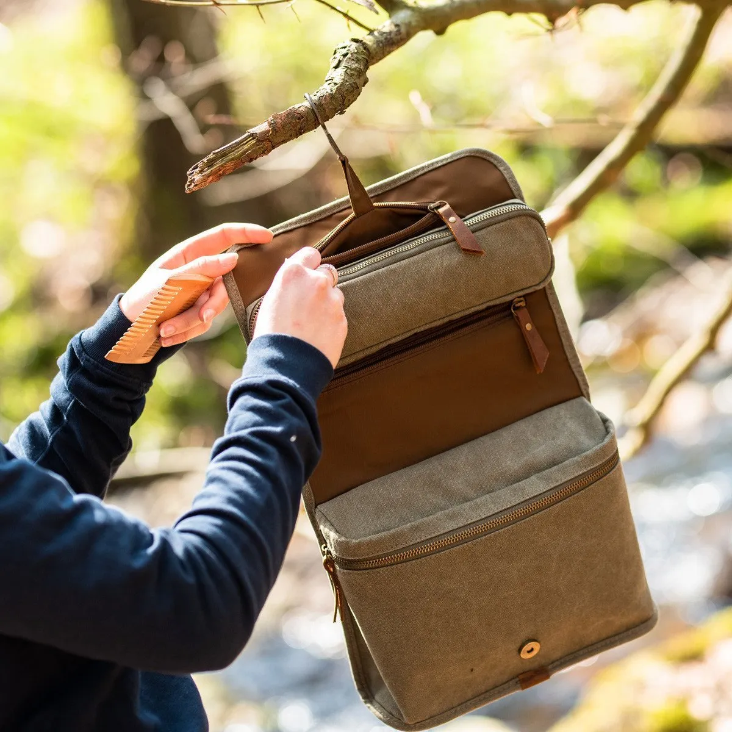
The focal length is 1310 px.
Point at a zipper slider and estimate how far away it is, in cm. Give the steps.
Pixel: (333, 582)
Opposite edges: (325, 544), (341, 619)
Size in pixels = sqrt((341 - 325)^2 + (619 - 544)^2) = 77 px
True size: about 6.8 cm
Depth = focal length * true size / size in pixels = 1310 * 6.8 / 77 = 115.7 cm
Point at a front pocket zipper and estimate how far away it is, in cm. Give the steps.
Pixel: (459, 533)
Opposite edges: (332, 581), (619, 458)
Size in pixels = sqrt((619 - 332)^2 + (581 - 458)^2) = 312 px
True size: about 27.1 cm
Depth = focal length * true size / size in pixels = 1310 * 27.1 / 312 = 113.8 cm
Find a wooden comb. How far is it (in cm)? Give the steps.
Pixel: (156, 315)
Opposite edges: (116, 362), (198, 274)
Size in pixels = sqrt((198 - 116)^2 + (362 - 274)^2) = 120 px
True size: about 10.1 cm
Depth = focal length * true size / size in pixels = 1310 * 10.1 / 120 = 110.3 cm
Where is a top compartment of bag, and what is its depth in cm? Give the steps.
Pixel: (417, 183)
Opposite edges: (224, 277), (502, 161)
Size in pixels = sqrt((502 - 224)^2 + (277 - 161)^2) = 301 px
True size: about 26.8 cm
Depth = focal length * true size / size in pixels = 1310 * 26.8 / 301 = 116.6 cm
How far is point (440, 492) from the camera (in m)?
1.142
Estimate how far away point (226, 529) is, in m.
0.915
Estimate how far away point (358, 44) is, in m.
1.055
